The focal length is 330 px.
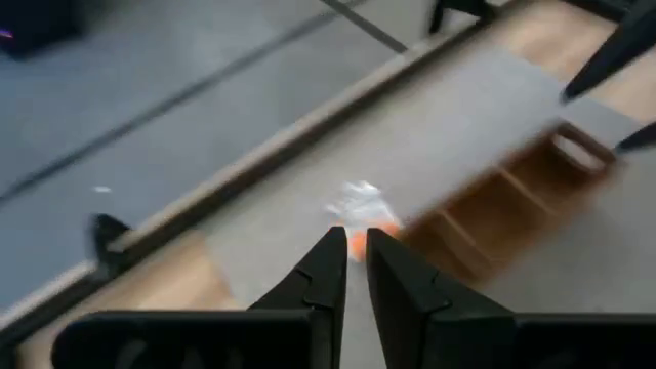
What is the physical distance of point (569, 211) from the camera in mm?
315

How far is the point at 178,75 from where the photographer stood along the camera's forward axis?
1829 millimetres

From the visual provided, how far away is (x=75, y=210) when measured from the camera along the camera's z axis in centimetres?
145.4

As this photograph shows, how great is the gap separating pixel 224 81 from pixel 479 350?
191.3 centimetres

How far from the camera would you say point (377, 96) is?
44.5 centimetres

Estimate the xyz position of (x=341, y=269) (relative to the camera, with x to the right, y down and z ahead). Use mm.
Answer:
(3, 19, 76)

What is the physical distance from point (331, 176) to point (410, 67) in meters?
0.220

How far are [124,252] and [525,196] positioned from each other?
0.418 m

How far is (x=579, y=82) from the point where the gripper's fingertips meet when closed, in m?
0.154

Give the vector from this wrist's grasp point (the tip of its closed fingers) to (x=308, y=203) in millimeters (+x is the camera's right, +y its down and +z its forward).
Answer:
(-36, -1, 267)

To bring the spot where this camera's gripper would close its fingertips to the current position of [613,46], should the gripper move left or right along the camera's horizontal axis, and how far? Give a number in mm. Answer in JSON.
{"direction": "right", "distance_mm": 128}

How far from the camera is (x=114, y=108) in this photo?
175.2 centimetres

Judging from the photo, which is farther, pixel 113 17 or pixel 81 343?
pixel 113 17

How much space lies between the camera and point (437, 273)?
0.074m

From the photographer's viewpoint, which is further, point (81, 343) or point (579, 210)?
point (579, 210)

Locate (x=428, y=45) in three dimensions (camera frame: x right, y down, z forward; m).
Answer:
(0.153, -0.221, 0.514)

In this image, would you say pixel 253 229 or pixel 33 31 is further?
pixel 33 31

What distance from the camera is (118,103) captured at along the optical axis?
176.6 centimetres

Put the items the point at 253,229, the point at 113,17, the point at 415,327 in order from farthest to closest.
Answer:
the point at 113,17
the point at 253,229
the point at 415,327

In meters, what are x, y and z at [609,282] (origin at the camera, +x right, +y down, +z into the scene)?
(0.257, 0.088, 0.303)

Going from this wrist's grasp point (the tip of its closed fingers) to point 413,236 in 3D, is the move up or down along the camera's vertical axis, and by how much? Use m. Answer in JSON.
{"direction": "down", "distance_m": 0.028}

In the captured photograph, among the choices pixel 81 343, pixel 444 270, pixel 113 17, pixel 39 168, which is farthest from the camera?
pixel 113 17

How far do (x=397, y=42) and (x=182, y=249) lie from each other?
5.792 ft

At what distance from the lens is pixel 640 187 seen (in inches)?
13.71

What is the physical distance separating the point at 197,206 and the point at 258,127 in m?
1.269

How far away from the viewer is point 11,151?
1670mm

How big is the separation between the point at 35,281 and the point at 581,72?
5.857 ft
